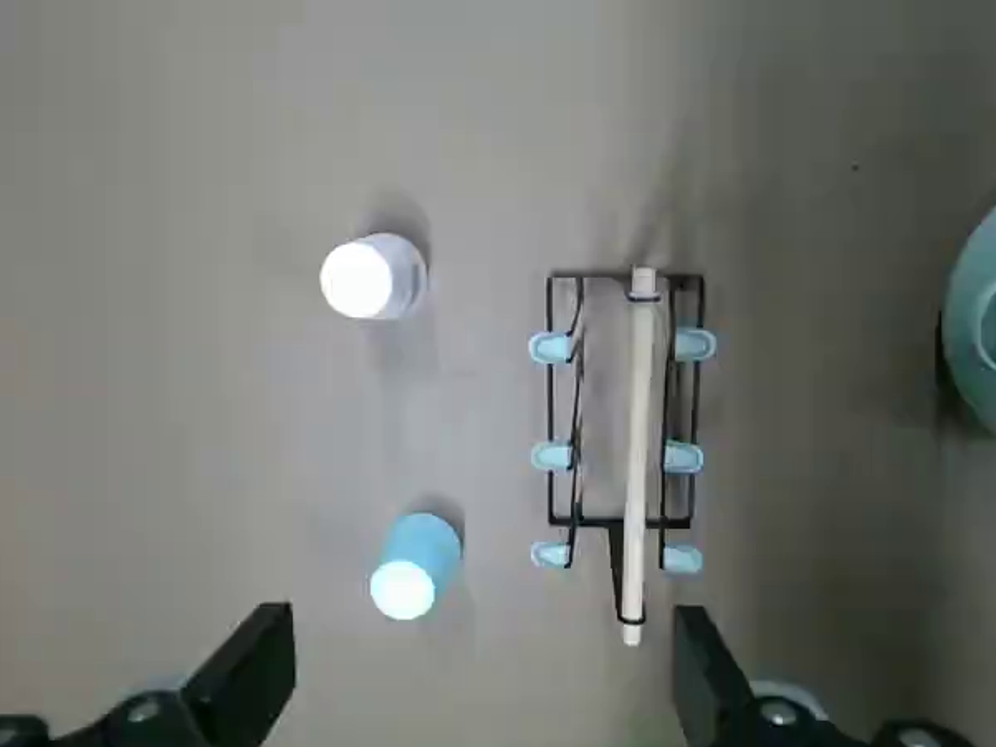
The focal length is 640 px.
[request] How far is the smooth pale cylindrical cup at <373, 276> laterally from where the fingertips are? Use cm. Reply in plain English.
[reply] Approximately 10.9 cm to the left.
[request] Does the blue cup at <424, 552> lie left or right of the jaws? Reply in plain English.
[reply] Left, as far as I can tell.
[request] If the end effector travels 20 cm straight along where it's pointed, does it stop short of the blue cup at <424, 552>? Return a boolean.
[reply] true
[request] In this wrist-cam shot, should you move up or down to point straight at the smooth pale cylindrical cup at <373, 276>? Reply in plain English.
[reply] Up.
[request] Give me the range from the camera to the smooth pale cylindrical cup at <373, 276>. Use cm. Reply in plain English.
[reply] Approximately 48.5 cm.
